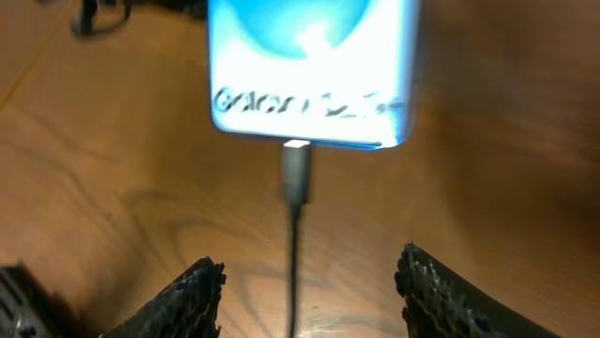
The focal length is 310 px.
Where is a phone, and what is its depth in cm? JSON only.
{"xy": [311, 60], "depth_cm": 10.2}
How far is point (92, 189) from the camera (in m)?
0.453
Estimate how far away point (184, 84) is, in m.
0.455
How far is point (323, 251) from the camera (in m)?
0.297
